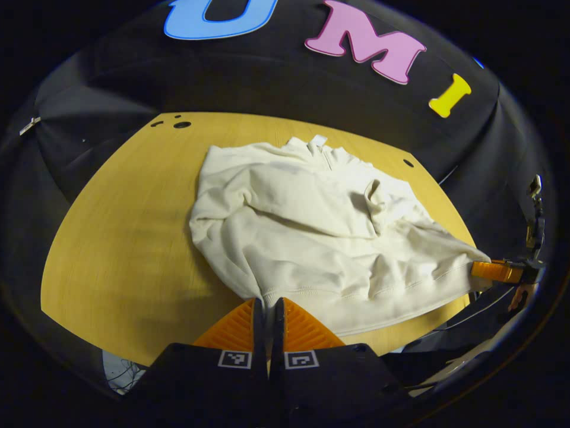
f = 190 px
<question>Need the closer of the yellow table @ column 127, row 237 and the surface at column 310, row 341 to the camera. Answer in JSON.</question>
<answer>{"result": "surface at column 310, row 341"}</answer>
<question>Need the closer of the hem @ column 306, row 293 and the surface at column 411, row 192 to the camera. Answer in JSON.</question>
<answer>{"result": "hem @ column 306, row 293"}</answer>
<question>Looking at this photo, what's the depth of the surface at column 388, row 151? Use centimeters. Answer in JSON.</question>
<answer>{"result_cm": 63}</answer>
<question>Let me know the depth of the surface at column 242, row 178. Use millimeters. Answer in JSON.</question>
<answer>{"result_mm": 270}</answer>
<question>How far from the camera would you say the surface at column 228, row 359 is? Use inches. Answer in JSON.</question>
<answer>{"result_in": 2}</answer>
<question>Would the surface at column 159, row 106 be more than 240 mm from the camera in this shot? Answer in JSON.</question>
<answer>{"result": true}</answer>
